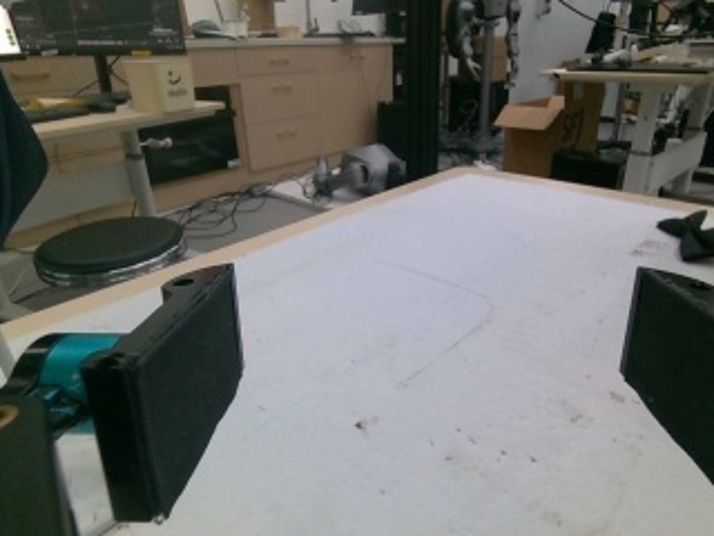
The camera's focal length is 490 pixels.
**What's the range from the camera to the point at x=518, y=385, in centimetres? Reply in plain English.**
That's 28.0 cm.

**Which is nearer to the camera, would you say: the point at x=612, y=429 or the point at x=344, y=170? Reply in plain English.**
It's the point at x=612, y=429.

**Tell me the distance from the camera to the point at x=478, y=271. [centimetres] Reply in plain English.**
41.9 cm, roughly.

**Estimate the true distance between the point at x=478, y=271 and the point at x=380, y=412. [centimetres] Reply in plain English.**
19.4 cm or so.

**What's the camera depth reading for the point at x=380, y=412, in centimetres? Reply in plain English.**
Its depth is about 26.6 cm.

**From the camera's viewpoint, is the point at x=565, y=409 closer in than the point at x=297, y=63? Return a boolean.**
true

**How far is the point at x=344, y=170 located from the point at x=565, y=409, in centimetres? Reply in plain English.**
That's roughly 245.7 cm.

